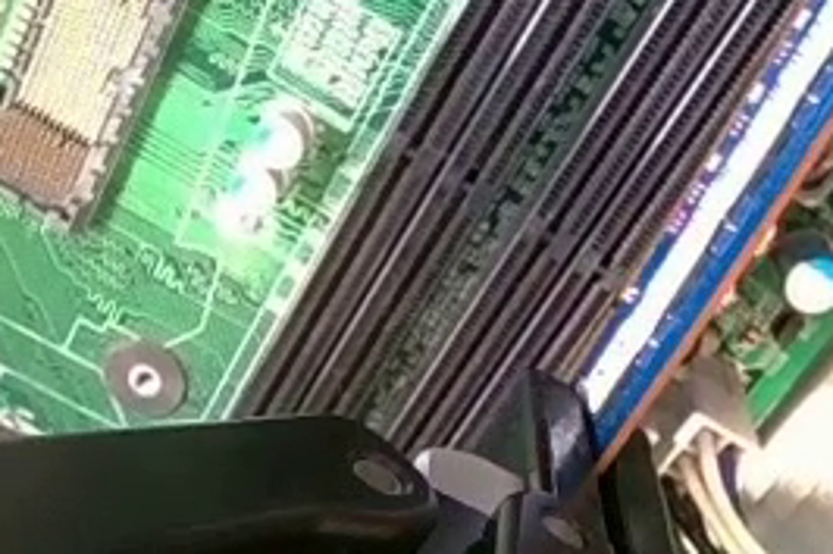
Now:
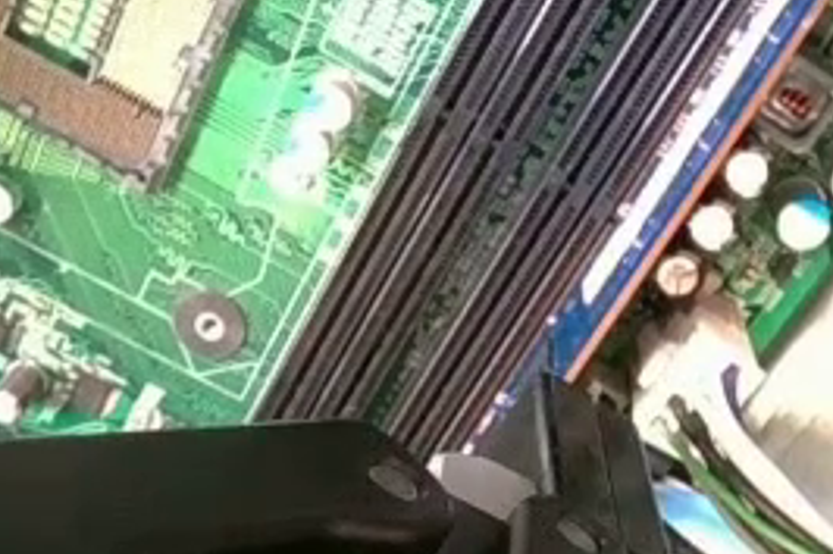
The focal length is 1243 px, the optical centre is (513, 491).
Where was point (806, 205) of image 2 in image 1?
[817, 263]
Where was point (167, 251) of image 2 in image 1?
[96, 297]
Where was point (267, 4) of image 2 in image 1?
[208, 23]
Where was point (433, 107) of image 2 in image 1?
[397, 143]
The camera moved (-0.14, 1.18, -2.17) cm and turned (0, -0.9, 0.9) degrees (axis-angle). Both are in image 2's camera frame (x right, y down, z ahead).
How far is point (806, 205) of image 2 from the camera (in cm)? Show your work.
Same point in image 1: (817, 263)
Lens distortion: small
With the camera's turn undone = (817, 263) rotated by (0, 0.9, -0.9) degrees = (834, 257)
Shift in y = 257 - 205 = 52 px
Pixels from centre = 257 - 491 = -234 px
Depth = (focal length · move down - pixels from centre · move ahead) / shift = (1243 · 1.18 - (-234) · (-2.17)) / 52 = (1466.74 - 507.78) / 52 = 958.96 / 52 = 18.4 cm
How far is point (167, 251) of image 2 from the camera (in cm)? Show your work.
Same point in image 1: (96, 297)
Lens distortion: small
With the camera's turn undone = (96, 297) rotated by (0, 0.9, -0.9) degrees = (115, 304)
Shift in y = 304 - 251 = 53 px
Pixels from centre = 304 - 491 = -187 px
Depth = (focal length · move down - pixels from centre · move ahead) / shift = (1243 · 1.18 - (-187) · (-2.17)) / 53 = (1466.74 - 405.79) / 53 = 1060.95 / 53 = 20.0 cm
